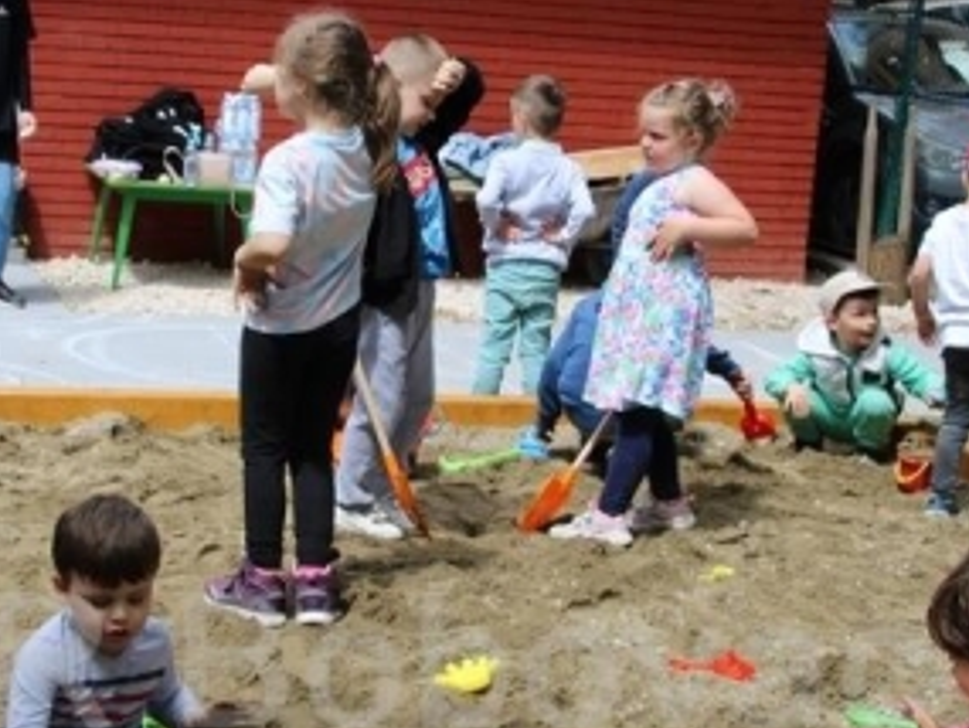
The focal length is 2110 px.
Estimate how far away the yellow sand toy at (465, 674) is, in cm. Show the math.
Edges: (434, 675), (496, 674)
True size: about 15.4 cm
Size in the image = sqrt((496 - 434)^2 + (675 - 674)^2) = 62 px
Distance from the camera = focal length * true size / size in the image = 2110 * 15.4 / 62 = 524.1 cm
